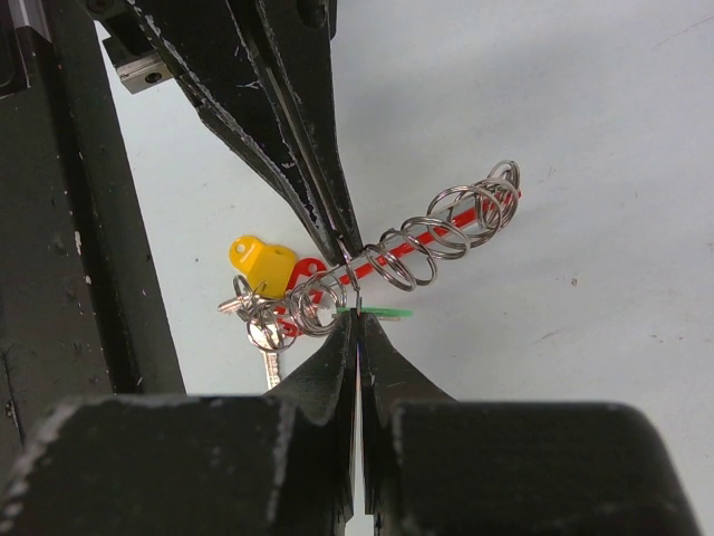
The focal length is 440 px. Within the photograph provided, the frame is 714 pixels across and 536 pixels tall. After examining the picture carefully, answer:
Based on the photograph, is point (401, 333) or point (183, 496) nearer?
point (183, 496)

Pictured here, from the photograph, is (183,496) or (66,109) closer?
(183,496)

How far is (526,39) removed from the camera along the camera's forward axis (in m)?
0.284

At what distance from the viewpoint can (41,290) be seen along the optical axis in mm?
271

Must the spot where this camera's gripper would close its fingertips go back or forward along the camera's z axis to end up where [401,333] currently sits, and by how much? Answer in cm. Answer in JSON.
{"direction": "forward", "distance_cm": 12.0}

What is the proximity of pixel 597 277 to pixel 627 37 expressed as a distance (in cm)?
16.0

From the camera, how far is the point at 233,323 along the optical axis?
0.271 meters

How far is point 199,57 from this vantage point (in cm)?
11.0

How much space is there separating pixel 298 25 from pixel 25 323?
26.7 centimetres

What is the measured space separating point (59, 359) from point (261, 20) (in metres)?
0.254

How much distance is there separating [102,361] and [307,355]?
0.418 feet

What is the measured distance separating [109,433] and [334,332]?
89 millimetres

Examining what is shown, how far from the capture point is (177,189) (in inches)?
10.98

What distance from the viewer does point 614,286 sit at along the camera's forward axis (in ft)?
0.889

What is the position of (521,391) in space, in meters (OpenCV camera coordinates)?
(0.097, 0.074, 0.266)

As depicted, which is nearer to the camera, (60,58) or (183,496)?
(183,496)

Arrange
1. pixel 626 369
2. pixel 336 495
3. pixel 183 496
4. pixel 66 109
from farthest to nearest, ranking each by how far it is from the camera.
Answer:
pixel 66 109 > pixel 626 369 > pixel 336 495 > pixel 183 496

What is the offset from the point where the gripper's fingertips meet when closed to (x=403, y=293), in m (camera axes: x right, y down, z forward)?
(0.027, -0.003, 0.122)

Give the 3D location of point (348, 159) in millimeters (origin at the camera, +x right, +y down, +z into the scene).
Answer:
(-9, -71, 280)

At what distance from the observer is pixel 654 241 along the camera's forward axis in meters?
0.273

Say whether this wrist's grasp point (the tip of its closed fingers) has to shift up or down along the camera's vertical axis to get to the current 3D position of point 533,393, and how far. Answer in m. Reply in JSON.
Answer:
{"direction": "down", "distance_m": 0.058}

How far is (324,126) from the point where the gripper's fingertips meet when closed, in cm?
6.4

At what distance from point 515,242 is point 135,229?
0.812ft

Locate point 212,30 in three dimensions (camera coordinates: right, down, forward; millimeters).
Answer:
(-38, -60, 108)

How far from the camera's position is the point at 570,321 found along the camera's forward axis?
0.883ft

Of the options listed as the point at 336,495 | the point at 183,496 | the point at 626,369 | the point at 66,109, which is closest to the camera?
the point at 183,496

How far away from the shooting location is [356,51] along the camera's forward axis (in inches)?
11.27
